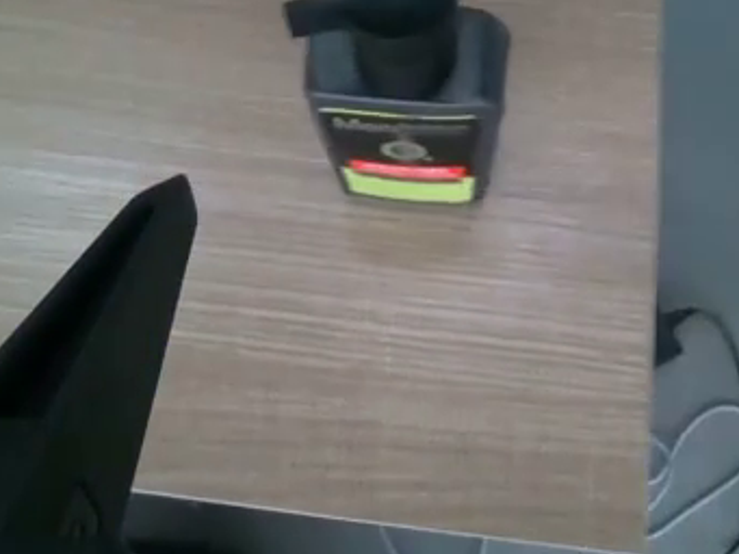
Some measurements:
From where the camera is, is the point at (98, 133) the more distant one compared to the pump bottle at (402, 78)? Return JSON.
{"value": true}

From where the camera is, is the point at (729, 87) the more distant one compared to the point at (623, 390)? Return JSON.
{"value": true}

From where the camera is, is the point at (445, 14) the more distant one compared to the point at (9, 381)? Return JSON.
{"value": true}

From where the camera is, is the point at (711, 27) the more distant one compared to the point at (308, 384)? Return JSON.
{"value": true}

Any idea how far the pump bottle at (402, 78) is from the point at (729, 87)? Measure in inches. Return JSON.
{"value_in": 41.4}

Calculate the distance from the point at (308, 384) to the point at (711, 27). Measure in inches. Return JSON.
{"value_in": 42.4}

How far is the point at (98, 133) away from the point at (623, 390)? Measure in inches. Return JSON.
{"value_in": 10.0}

